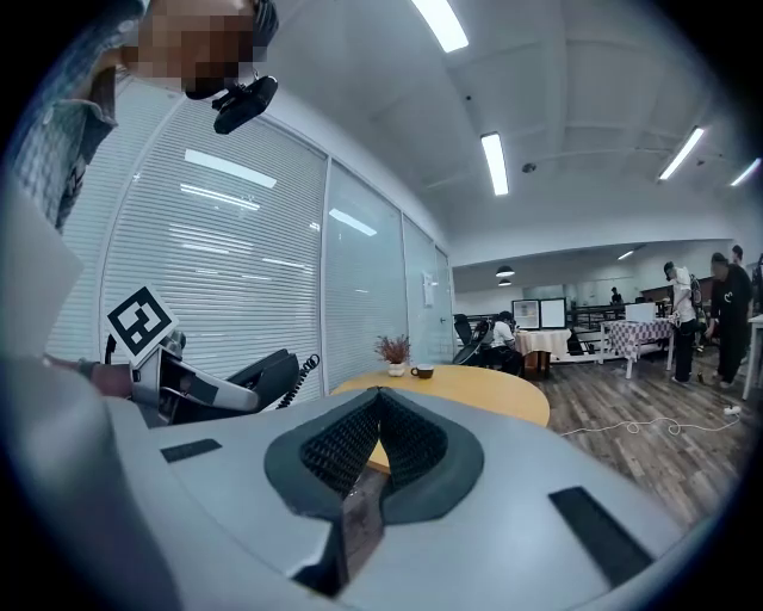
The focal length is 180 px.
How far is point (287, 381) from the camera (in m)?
0.208
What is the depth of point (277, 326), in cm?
84.5
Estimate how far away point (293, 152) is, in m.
0.927
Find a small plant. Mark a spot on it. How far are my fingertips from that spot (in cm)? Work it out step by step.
Where the fingertips would meet: at (370, 386), depth ~ 10.7 cm
Small plant: at (394, 351), depth ~ 106.2 cm
Forward = object depth - fingertip depth = 106.2 - 10.7 = 95.5 cm
Right of the fingertips ~ 8.0 cm
Down from the fingertips ~ 24.6 cm
Distance = sqrt(forward**2 + right**2 + down**2) = sqrt(95.5**2 + 8.0**2 + 24.6**2) = 98.9 cm
